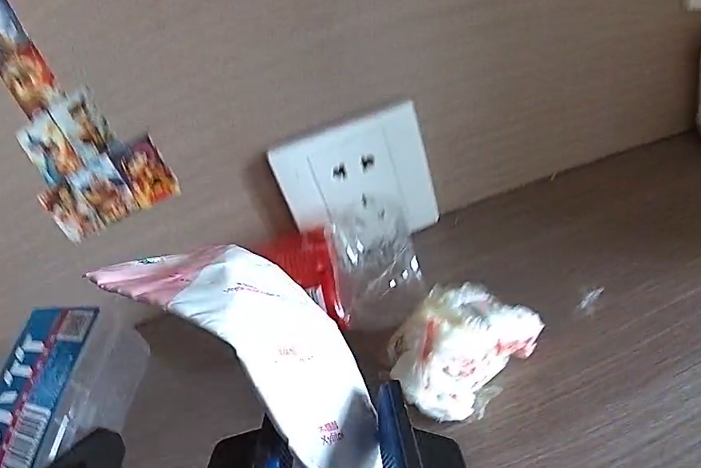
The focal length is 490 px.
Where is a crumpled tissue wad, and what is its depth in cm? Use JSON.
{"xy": [462, 351], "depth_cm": 19.2}
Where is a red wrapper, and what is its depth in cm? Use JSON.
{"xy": [303, 255], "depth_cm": 25.6}
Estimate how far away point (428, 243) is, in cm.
30.0
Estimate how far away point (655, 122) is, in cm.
28.8
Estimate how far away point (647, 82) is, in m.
0.266
